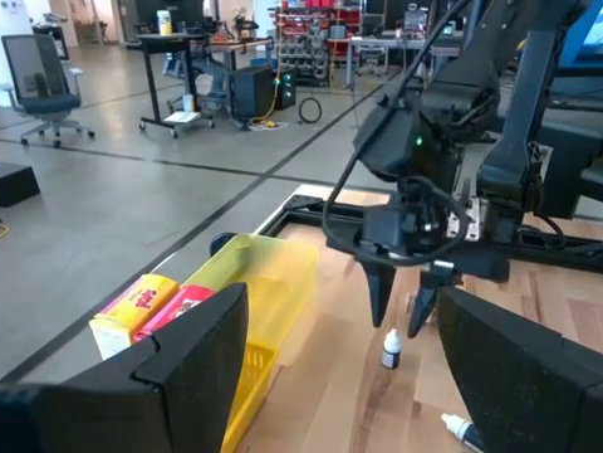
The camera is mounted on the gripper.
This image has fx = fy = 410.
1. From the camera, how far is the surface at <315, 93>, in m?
5.630 m.
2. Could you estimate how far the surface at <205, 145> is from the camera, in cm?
392.1 cm.
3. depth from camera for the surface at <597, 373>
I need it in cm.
6.1 cm.
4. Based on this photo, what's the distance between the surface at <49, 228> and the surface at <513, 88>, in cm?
272.9 cm.
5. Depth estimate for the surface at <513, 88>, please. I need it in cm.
57.3 cm.
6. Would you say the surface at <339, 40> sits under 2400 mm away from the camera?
No.
